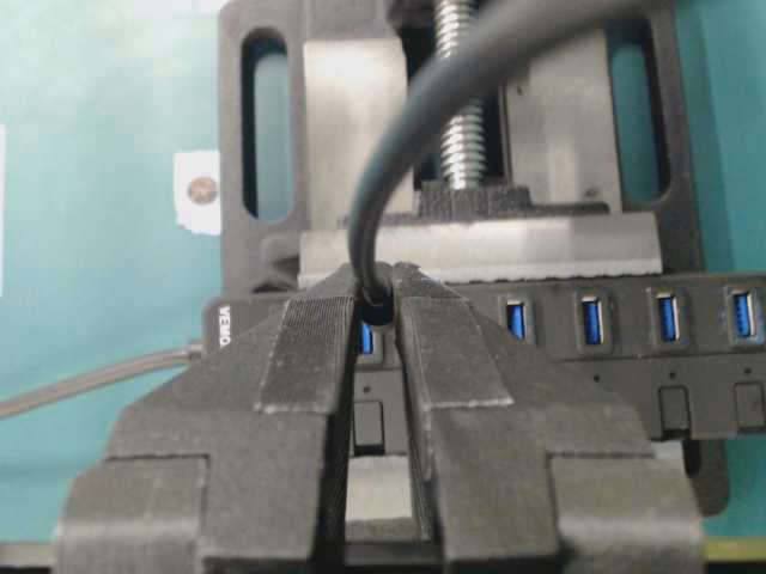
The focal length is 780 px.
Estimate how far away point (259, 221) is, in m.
0.263
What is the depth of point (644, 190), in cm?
27.6
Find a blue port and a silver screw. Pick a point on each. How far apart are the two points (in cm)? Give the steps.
Blue port: pixel (591, 305), depth ≈ 21.4 cm
Silver screw: pixel (463, 160), depth ≈ 23.1 cm
Difference across the image ≈ 5.4 cm
Depth difference = 23.1 − 21.4 = 1.7 cm
Distance = √(difference across the image² + depth difference²) = √(5.4² + 1.7²) = 5.7 cm
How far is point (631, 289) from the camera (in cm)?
21.3
